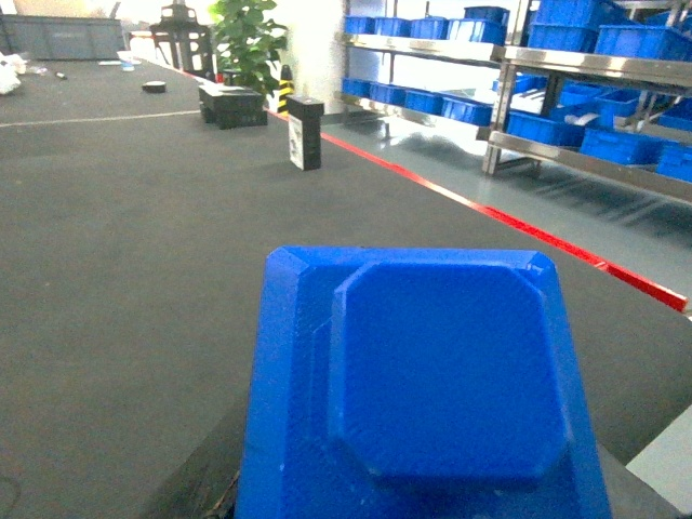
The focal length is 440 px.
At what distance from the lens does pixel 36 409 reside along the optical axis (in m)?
0.348

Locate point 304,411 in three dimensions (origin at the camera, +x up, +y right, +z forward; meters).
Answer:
(-0.020, -0.007, 0.061)

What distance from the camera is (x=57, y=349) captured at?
408 millimetres

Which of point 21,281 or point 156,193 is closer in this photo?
point 21,281

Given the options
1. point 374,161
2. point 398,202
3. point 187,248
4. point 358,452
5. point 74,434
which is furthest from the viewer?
point 374,161

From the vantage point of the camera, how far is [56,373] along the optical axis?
1.252 ft

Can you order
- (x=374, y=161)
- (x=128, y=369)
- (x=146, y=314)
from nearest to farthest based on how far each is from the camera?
1. (x=128, y=369)
2. (x=146, y=314)
3. (x=374, y=161)

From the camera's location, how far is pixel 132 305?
0.473 m

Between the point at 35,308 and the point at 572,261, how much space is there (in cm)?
65.3

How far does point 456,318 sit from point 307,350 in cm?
2.2

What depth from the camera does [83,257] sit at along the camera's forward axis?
0.561m

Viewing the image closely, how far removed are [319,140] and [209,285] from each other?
47.0cm

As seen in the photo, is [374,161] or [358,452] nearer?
[358,452]

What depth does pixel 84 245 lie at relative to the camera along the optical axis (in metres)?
0.588

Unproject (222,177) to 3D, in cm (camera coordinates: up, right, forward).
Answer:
(17.8, -25.6, 83.8)

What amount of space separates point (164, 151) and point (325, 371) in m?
1.045

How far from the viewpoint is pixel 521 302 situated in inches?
2.47

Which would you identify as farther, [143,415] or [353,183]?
[353,183]

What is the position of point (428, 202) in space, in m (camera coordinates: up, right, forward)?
(0.120, 0.128, 0.770)

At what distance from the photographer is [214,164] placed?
0.909 meters

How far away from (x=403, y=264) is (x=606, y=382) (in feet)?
1.358

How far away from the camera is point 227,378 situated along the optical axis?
0.384 m

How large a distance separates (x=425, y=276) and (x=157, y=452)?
0.327 meters
